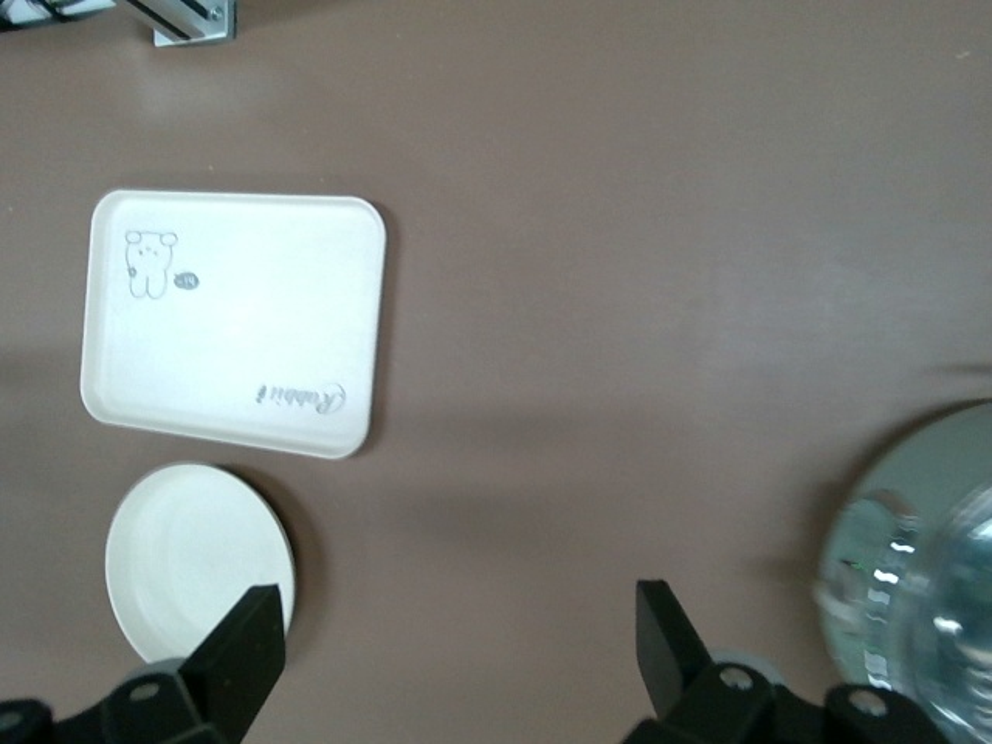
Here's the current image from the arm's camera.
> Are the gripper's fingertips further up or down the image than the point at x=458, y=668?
up
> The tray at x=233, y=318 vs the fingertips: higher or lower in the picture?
higher
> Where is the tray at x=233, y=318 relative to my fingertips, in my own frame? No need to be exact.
9 in left / 3 in up / 15 in forward
